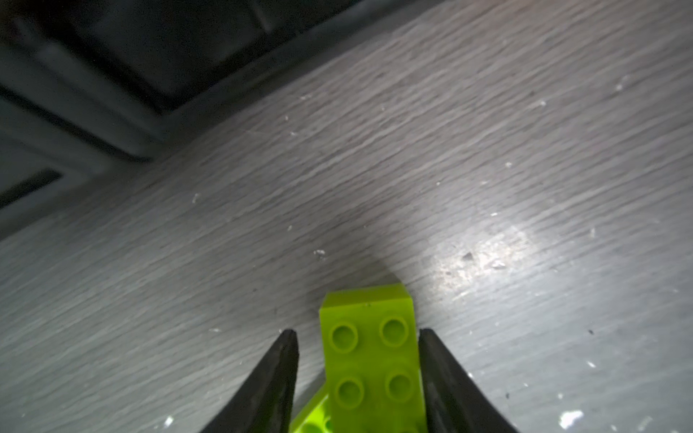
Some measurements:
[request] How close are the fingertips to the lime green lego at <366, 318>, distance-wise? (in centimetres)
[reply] 2.2 cm.
